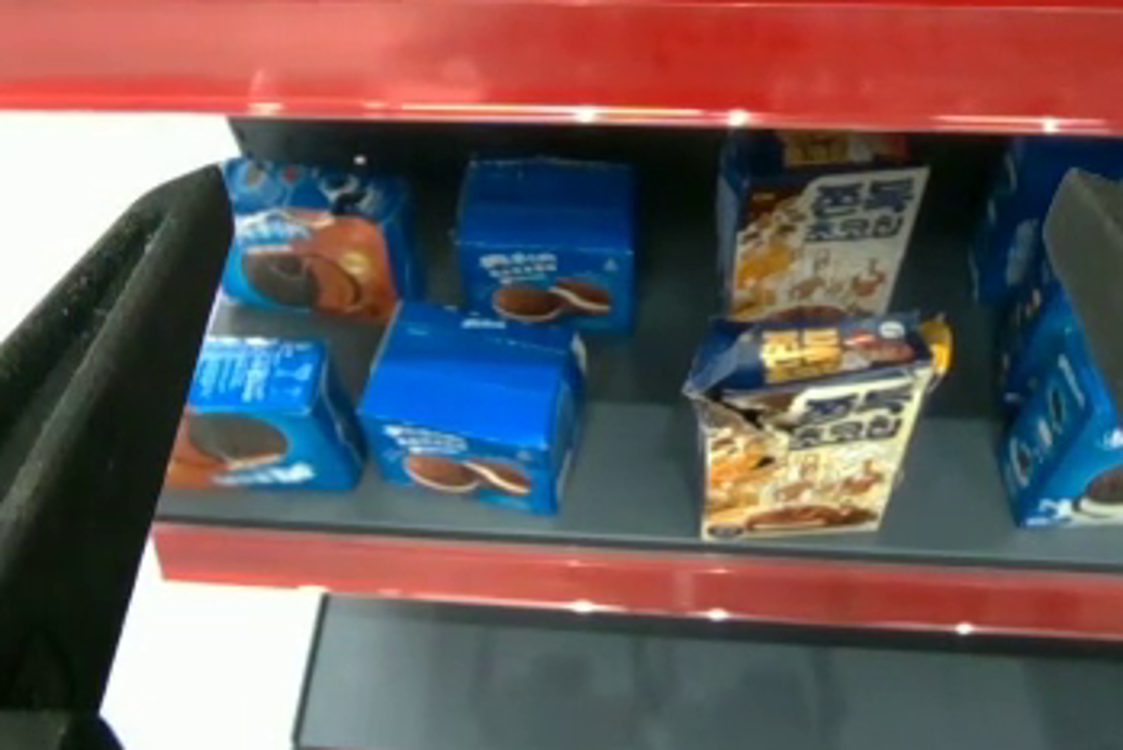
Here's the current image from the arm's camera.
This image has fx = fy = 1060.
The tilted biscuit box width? 108 millimeters
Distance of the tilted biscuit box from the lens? 507 millimeters
